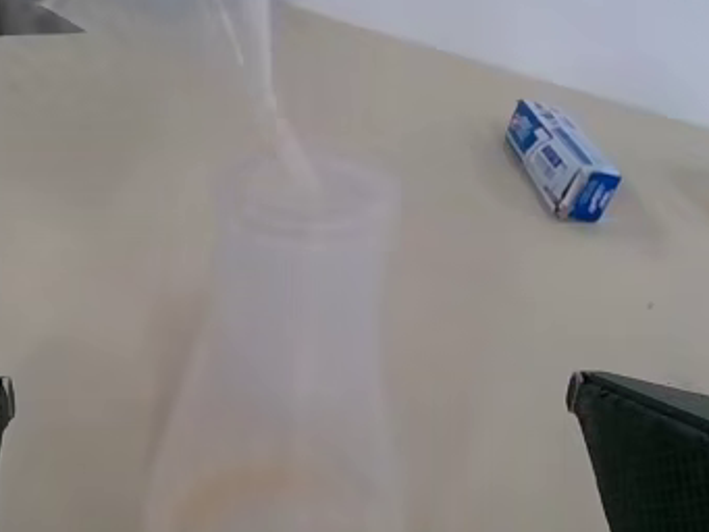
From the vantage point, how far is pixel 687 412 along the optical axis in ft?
0.268

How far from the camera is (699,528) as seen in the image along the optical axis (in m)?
0.076

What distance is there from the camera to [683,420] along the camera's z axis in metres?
0.082

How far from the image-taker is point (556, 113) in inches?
25.27

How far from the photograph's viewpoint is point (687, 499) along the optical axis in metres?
0.079
